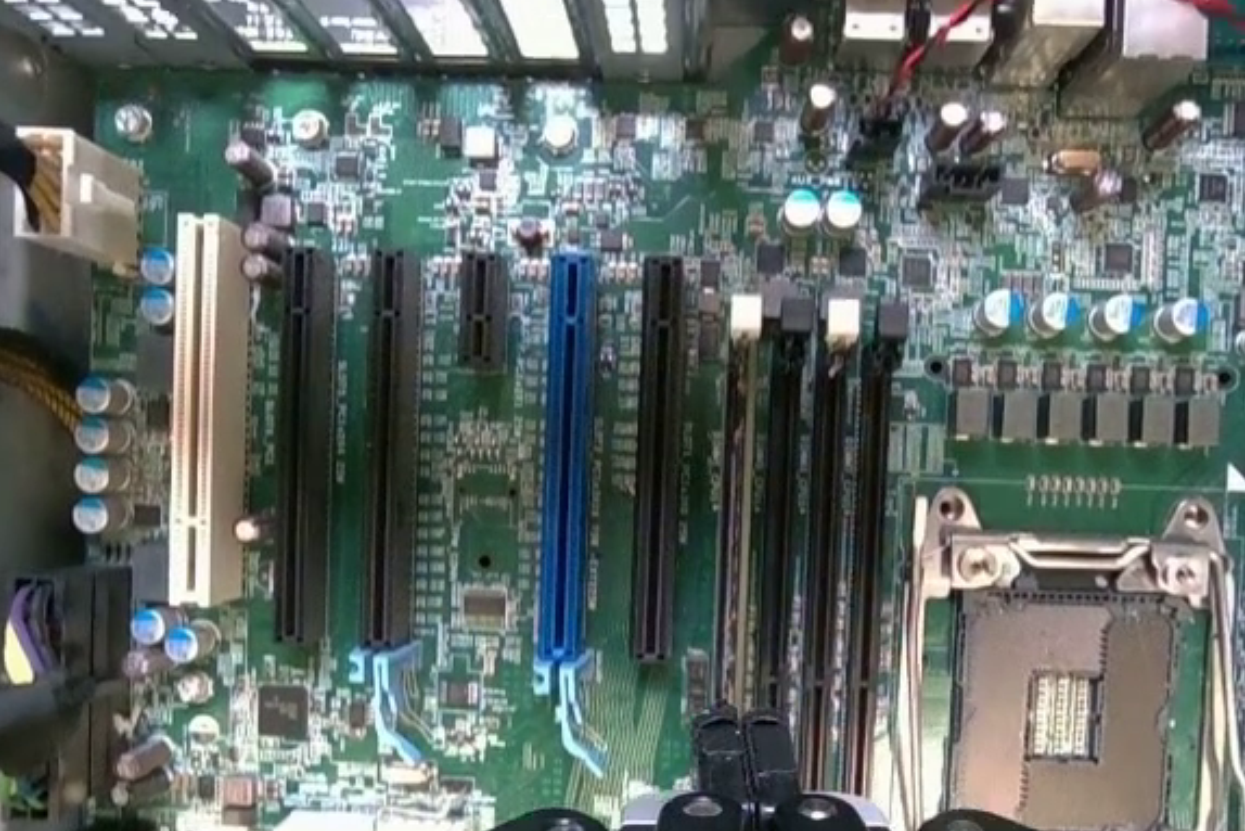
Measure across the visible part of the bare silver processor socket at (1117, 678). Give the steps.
Physical size ≈ 7.7 cm
Endpoints: (903, 647), (1235, 696)
Apparent size = √((1235 − 903)² + (696 − 647)²) = 336 px
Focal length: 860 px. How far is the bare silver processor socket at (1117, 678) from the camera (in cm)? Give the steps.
Depth = focal length × physical size ÷ apparent size = 860 × 7.7 ÷ 336 = 19.7 cm
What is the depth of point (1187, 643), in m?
0.196
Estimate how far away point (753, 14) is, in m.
0.191
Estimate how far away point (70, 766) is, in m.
0.184
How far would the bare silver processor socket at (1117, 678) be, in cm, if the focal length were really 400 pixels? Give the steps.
Depth = focal length × physical size ÷ apparent size = 400 × 7.7 ÷ 336 = 9.2 cm
